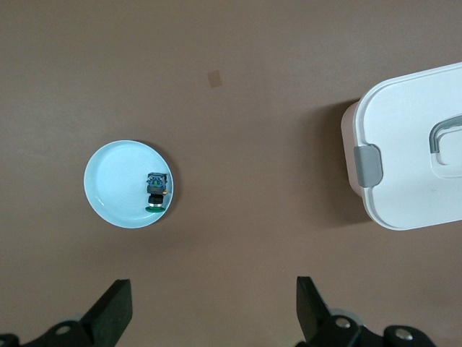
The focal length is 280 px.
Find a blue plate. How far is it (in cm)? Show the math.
Position in the image: (116, 181)
Endpoints: (84, 184), (172, 184)
Span in the image = 172 - 84 = 88 px
Real span ≈ 18.1 cm
Distance from the camera = focal length · real span / span in the image = 280 · 18.1 / 88 = 57.6 cm
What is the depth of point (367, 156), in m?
0.42
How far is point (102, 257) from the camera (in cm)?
61.5
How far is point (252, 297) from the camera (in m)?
0.63
